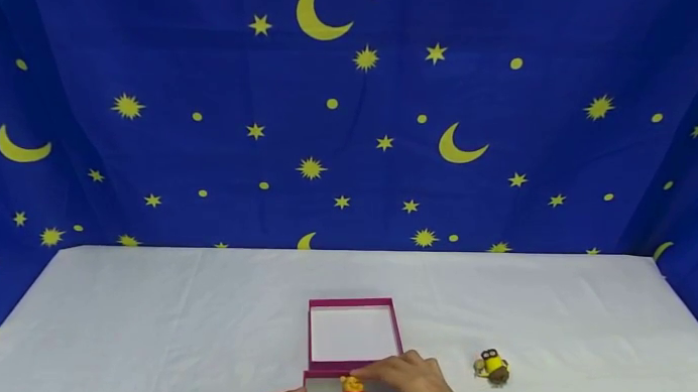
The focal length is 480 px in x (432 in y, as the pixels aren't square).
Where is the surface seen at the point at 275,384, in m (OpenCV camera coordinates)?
(-0.091, 0.260, 0.560)

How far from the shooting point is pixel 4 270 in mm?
647

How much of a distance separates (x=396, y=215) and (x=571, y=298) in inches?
11.85

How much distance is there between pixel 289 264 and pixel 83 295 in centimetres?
32.6

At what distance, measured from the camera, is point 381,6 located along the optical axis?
62.3cm

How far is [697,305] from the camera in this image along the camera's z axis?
2.363 ft

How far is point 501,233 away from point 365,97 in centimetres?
33.5

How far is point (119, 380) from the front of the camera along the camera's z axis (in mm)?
565

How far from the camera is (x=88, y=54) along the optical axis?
1.991 ft

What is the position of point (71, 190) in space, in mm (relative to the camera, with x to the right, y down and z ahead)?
(-443, -11, 746)

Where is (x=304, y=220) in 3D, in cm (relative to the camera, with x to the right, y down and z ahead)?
(-7.5, 4.6, 79.4)

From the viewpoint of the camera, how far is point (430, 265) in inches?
30.95

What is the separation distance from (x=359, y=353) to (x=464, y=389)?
0.458 feet

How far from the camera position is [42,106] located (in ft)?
2.121

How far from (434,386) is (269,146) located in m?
0.445

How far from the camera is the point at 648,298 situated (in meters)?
0.733

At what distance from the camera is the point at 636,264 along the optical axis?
81.2cm
